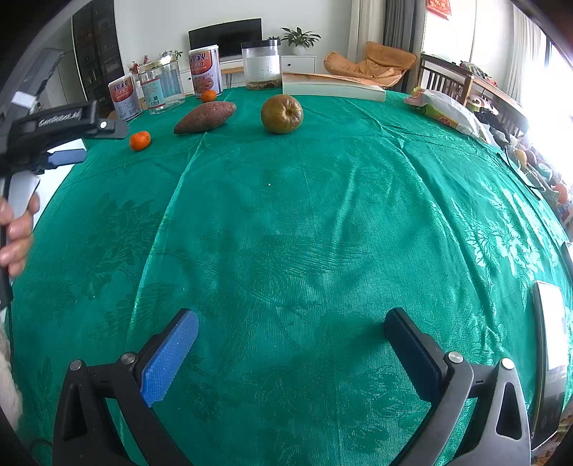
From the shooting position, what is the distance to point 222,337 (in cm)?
10.5

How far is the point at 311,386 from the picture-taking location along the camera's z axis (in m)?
0.09

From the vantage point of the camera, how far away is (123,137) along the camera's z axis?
14.0cm

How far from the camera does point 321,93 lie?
0.34 m

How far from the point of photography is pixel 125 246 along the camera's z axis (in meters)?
0.14

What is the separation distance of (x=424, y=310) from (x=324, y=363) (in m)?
0.07

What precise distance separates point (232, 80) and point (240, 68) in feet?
0.67

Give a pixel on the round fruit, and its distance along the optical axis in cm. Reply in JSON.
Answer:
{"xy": [282, 113], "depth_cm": 20.6}

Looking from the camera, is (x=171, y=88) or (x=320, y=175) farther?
(x=171, y=88)

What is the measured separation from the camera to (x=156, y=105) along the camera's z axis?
1.081 ft

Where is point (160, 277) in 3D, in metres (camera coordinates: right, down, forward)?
(-0.084, 0.021, 0.126)

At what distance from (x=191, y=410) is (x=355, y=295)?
110 mm

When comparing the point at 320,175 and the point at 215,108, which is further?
the point at 215,108

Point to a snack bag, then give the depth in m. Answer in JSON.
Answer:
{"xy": [444, 111], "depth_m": 0.280}

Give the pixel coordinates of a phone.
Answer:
(550,355)

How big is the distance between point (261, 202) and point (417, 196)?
5.33 inches

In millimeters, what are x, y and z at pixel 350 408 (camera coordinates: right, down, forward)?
(29, 78, 83)

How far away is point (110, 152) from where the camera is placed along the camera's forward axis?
0.844ft

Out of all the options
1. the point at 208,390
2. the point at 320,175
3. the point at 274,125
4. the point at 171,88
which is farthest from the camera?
the point at 171,88

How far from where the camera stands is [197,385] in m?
0.09
